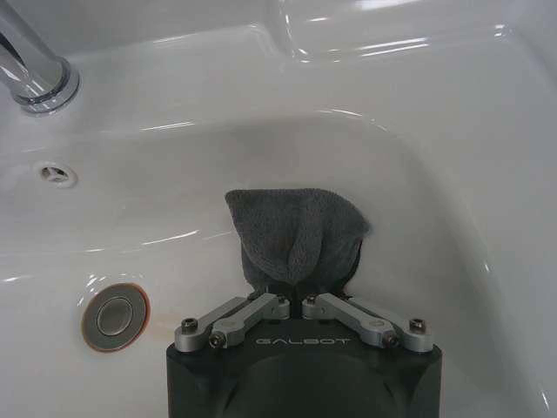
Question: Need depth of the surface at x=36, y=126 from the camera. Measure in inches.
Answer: around 8.7 in

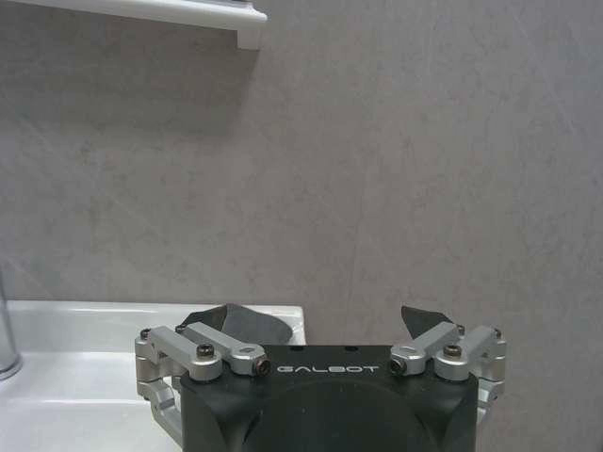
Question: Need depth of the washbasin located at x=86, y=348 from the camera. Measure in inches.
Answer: around 19.2 in

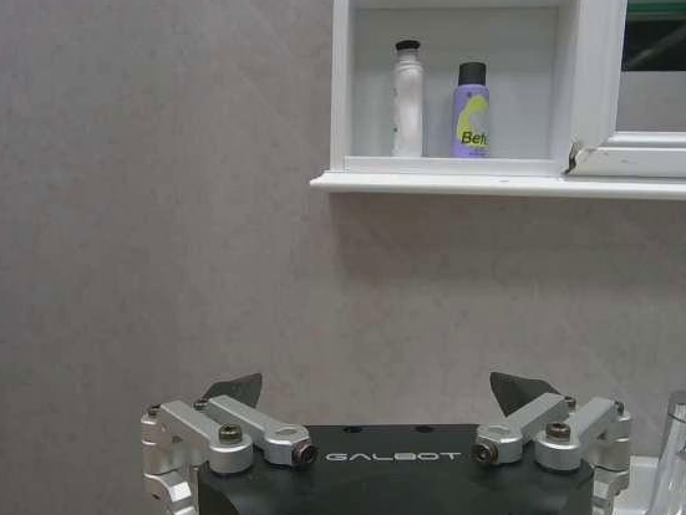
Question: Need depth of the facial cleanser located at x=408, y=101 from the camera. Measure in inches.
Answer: around 24.3 in

